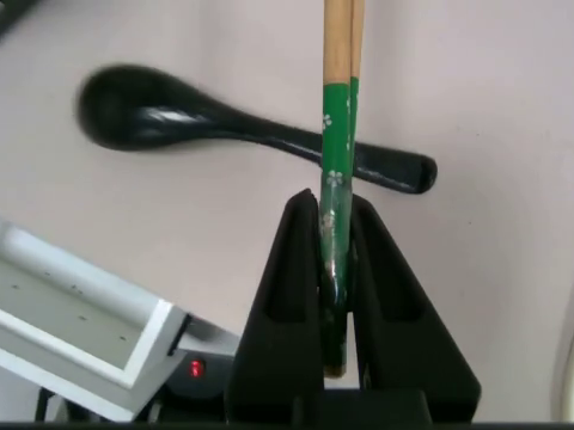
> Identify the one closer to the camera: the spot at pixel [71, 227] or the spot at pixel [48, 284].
Closer: the spot at pixel [71, 227]
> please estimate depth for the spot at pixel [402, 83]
Approximately 0.186 m.
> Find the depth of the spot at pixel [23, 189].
0.185 m or so.
